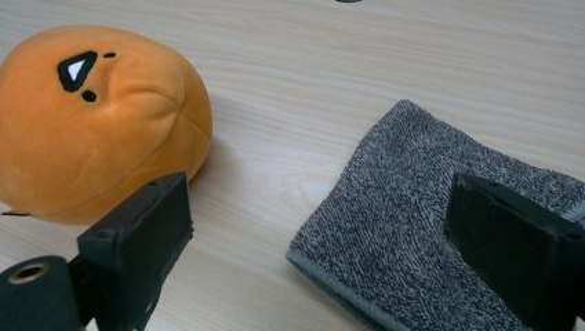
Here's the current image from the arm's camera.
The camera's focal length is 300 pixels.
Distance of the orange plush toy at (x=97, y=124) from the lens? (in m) ~0.147 m
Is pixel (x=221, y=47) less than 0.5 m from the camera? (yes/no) yes
